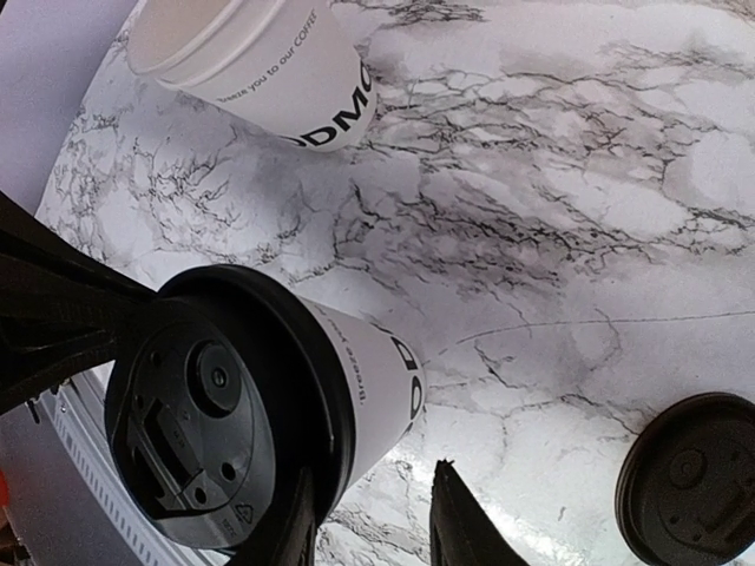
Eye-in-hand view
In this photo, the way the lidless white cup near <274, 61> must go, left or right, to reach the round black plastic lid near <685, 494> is right.
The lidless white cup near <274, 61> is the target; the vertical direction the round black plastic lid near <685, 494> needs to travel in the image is up.
